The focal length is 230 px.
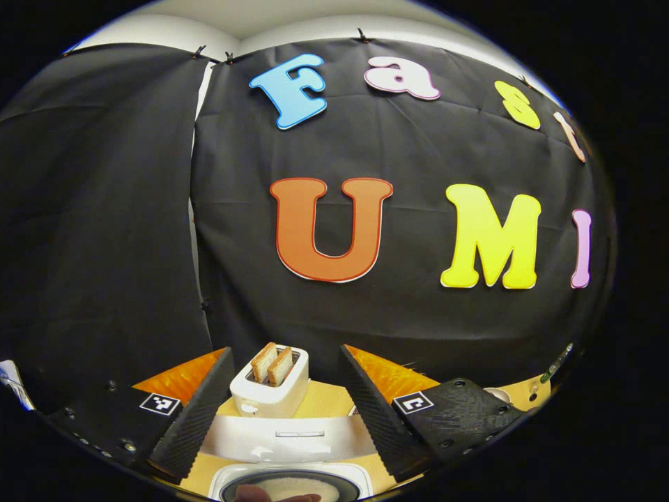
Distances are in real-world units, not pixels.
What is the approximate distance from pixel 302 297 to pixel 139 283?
0.435 meters

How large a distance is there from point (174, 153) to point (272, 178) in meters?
0.311

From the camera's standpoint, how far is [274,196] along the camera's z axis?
539mm

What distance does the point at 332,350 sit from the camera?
21.79 inches

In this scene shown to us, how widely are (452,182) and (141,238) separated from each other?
791 millimetres

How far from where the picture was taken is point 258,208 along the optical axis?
0.546 metres

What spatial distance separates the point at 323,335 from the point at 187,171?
25.56 inches

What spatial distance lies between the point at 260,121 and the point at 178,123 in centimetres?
25.6

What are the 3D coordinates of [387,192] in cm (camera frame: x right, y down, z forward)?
(12.8, -15.5, 49.8)

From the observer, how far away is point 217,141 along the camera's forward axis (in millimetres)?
528

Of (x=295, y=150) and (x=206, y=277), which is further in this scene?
(x=206, y=277)

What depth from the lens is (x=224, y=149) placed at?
1.748 feet

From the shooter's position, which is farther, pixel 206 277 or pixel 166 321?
pixel 206 277

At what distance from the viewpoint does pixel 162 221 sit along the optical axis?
0.449 m

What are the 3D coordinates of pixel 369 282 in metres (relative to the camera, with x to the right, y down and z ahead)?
(0.086, 0.083, 0.525)

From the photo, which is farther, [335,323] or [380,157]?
[335,323]

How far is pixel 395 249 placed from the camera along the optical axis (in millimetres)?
510

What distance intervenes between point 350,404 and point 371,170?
667 millimetres

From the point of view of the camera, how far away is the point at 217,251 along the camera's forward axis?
56.7cm

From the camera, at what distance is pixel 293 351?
0.463 meters

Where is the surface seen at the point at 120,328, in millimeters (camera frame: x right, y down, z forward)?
(-531, 231, 331)
